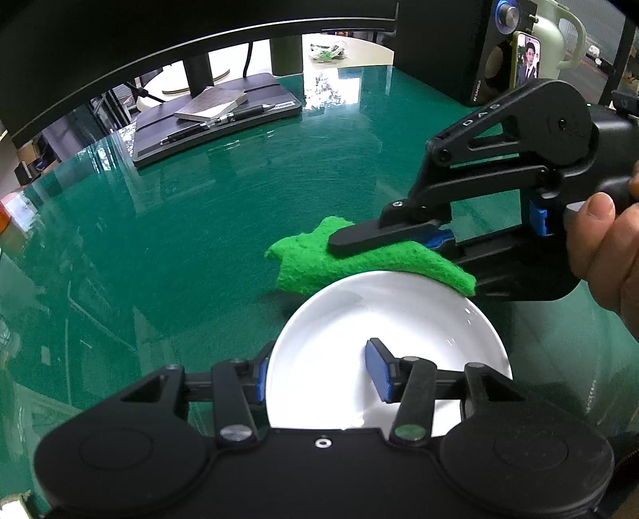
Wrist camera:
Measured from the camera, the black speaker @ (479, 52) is 30.3 cm away.
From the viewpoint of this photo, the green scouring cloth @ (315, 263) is 15.3 cm away.
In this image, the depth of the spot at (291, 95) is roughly 35.4 cm.
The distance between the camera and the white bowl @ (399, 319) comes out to 14.7 cm.
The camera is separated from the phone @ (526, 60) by 30.4 cm.
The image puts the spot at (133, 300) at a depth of 20.0 cm.
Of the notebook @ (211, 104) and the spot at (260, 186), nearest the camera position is the spot at (260, 186).
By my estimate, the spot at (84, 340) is 17.9 cm from the camera.
